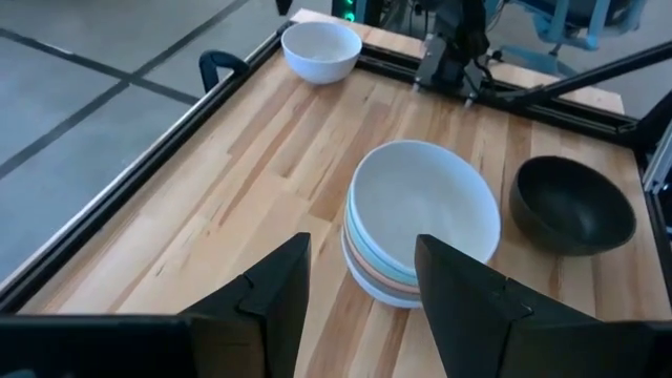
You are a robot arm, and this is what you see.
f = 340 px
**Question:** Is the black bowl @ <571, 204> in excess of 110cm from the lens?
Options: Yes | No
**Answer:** No

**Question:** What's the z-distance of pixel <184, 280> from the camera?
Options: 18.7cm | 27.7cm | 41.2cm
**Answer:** 41.2cm

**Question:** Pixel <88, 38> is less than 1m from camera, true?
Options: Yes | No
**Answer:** No

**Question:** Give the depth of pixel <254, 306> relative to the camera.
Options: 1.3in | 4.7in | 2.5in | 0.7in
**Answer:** 2.5in

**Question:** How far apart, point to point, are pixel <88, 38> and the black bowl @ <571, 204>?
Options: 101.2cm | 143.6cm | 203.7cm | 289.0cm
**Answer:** 289.0cm

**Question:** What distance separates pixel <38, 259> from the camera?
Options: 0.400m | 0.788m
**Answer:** 0.400m

